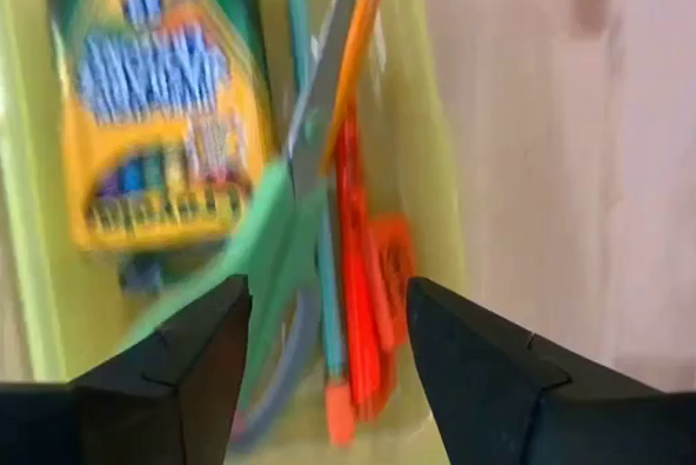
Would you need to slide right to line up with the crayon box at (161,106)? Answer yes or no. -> no
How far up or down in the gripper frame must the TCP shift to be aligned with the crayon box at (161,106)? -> 4.0 cm up
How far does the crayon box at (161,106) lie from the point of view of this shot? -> around 14.7 cm
